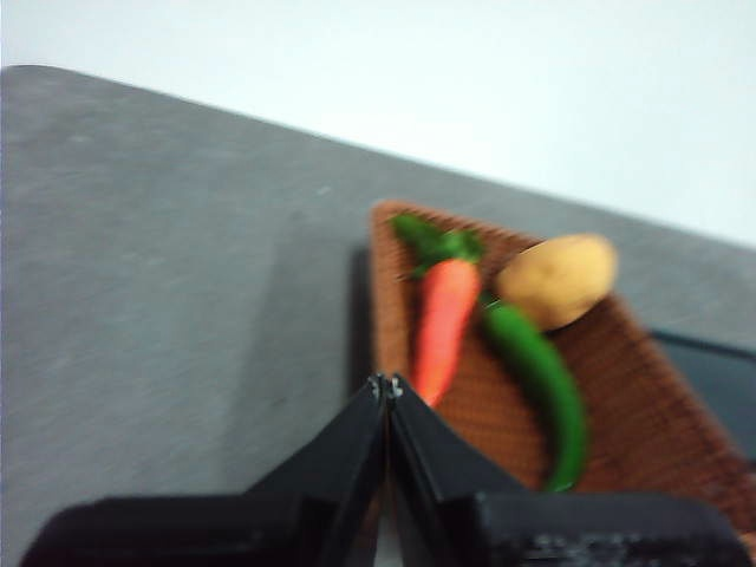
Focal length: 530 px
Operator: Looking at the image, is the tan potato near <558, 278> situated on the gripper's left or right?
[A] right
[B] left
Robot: A
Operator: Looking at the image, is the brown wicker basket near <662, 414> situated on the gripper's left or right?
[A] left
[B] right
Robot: B
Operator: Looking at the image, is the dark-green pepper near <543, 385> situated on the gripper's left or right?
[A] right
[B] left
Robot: A
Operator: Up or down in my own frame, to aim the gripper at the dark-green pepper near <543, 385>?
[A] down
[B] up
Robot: A
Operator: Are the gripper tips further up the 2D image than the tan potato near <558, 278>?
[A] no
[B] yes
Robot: A
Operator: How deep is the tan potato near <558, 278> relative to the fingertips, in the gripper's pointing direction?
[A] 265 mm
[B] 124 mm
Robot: A
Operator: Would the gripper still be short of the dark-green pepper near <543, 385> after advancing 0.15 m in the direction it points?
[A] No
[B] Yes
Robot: B
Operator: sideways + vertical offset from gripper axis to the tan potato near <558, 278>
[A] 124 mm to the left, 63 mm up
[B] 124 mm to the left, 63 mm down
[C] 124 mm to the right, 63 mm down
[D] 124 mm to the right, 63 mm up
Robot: C
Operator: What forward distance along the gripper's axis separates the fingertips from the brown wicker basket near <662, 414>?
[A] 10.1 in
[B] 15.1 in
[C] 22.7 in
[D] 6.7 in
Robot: D
